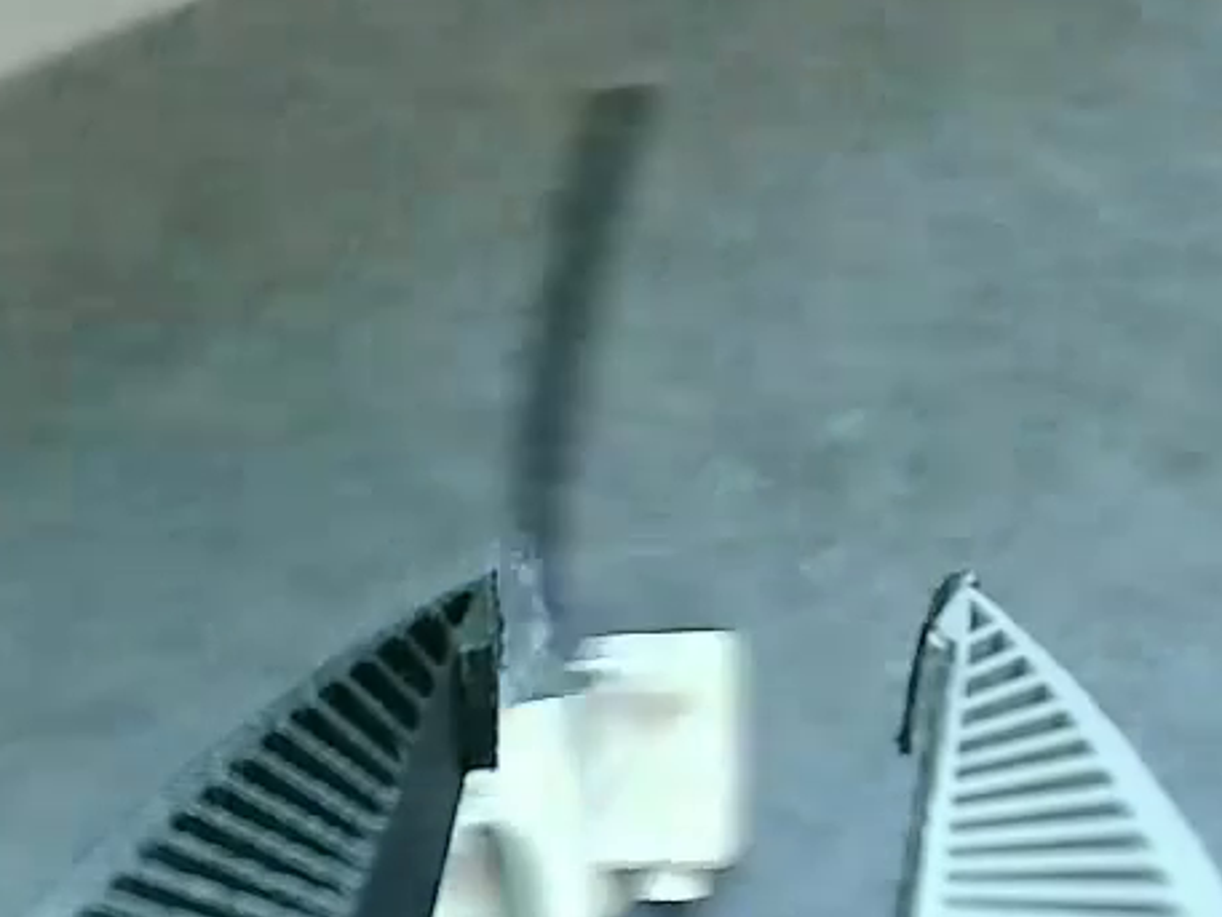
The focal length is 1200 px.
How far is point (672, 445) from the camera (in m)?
0.294
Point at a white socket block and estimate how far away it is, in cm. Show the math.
Position in the image: (664, 704)
Edges: (664, 632), (664, 899)
Span in pixels = 899 − 632 = 267 px
Actual span ≈ 5.9 cm
Distance = focal length × actual span / span in pixels = 1200 × 5.9 / 267 = 26.5 cm
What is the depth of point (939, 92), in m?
0.288
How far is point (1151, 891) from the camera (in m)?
0.084
